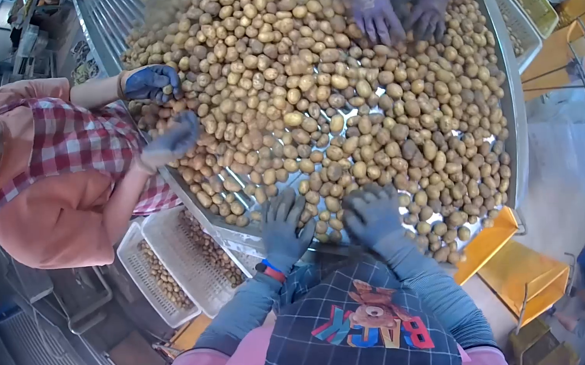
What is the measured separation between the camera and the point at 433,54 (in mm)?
408

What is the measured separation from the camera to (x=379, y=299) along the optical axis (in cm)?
27.9

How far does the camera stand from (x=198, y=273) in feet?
3.47

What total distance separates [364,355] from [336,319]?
0.07 metres

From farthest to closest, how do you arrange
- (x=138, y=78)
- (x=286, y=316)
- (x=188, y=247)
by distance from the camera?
(x=188, y=247)
(x=138, y=78)
(x=286, y=316)

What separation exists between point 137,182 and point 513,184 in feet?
2.87

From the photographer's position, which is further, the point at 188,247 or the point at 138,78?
the point at 188,247

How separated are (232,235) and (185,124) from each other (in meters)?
0.28

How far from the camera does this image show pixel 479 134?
0.41m

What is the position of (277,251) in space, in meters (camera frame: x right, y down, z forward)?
(-0.032, 0.141, 0.472)

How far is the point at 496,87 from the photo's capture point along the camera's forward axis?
37.6 centimetres

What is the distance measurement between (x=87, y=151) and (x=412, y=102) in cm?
65.6

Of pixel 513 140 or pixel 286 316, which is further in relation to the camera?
pixel 513 140

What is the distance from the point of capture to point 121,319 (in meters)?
1.70

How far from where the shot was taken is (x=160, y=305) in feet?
3.42

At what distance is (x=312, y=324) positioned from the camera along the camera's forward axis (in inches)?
9.56

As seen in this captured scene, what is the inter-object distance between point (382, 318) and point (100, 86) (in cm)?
66.8

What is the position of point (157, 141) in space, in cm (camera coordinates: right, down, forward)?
(-26.1, -7.8, 40.1)

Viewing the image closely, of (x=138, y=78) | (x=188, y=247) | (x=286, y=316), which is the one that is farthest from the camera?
(x=188, y=247)

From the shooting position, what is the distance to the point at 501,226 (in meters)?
0.59

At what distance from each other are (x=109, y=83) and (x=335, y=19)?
0.51 metres

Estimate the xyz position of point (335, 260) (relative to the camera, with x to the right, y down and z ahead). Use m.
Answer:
(0.088, 0.159, 0.464)
